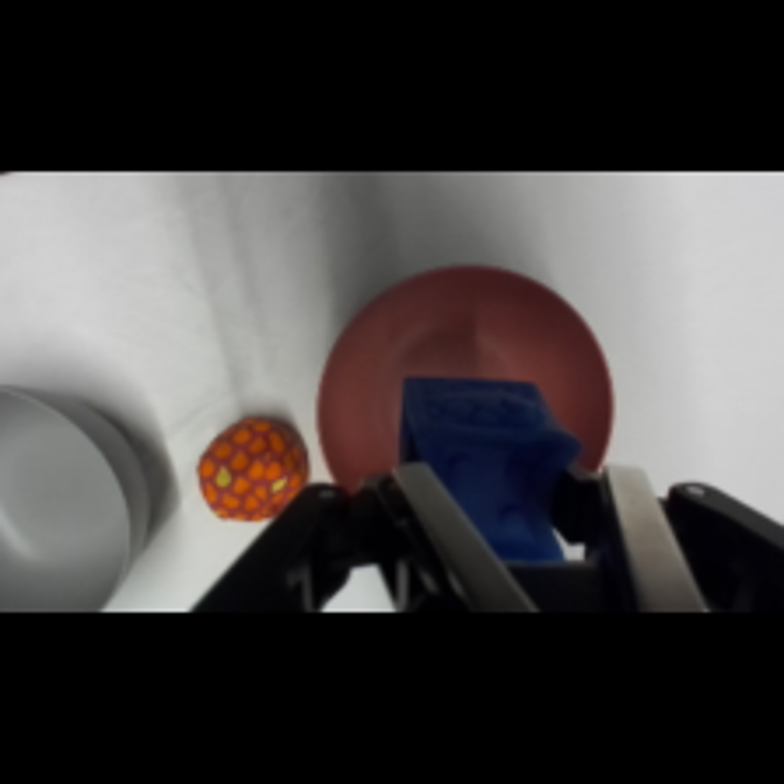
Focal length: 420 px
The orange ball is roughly 65 millimetres across.
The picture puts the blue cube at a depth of 133 millimetres.
